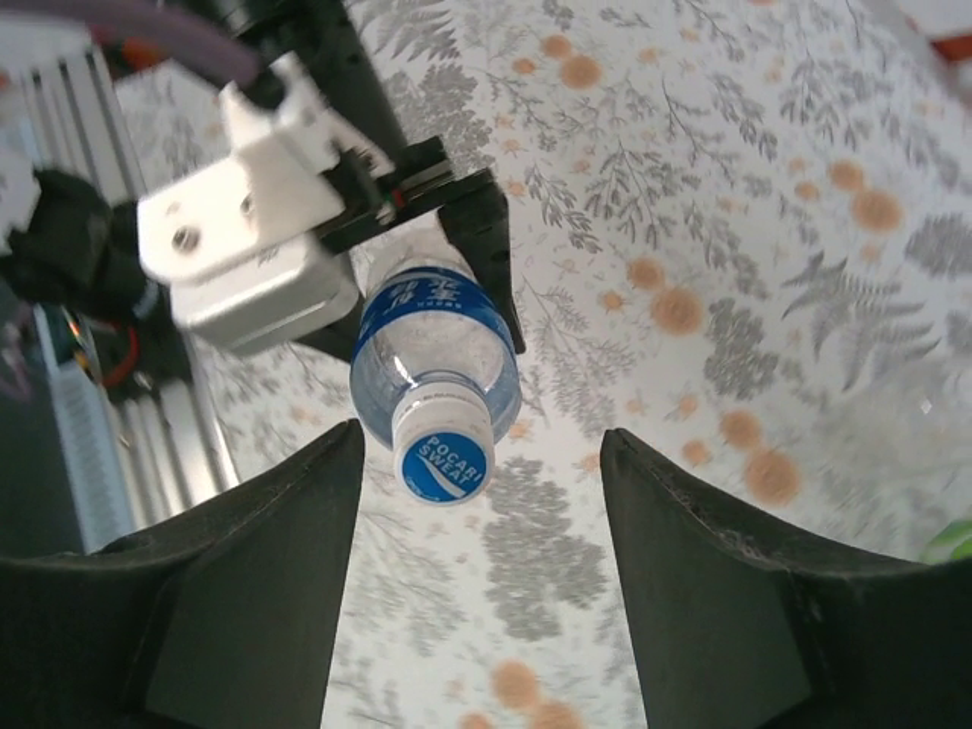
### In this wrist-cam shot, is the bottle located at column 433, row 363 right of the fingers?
No

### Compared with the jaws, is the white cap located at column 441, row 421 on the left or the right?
Left

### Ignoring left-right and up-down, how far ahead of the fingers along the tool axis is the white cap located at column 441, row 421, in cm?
~1.4 centimeters

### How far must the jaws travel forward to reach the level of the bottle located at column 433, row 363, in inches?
~1.7 inches

